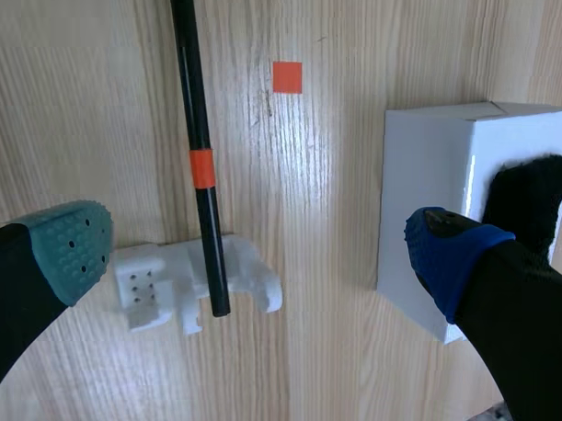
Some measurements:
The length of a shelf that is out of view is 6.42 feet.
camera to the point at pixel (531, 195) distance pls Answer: 22 cm
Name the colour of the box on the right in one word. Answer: White
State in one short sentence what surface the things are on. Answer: They are on a light wood-grain surface.
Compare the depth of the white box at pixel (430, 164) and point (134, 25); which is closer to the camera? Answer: Point (134, 25)
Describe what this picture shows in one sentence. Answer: Two gripper fingers, one with a teal tip and one with a blue tip, reach over a wood-grain surface with a black rod resting across a white plastic piece, a small orange square, and a white box with a dark opening.
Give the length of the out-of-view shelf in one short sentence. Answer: The shelf is 6.42 feet long.
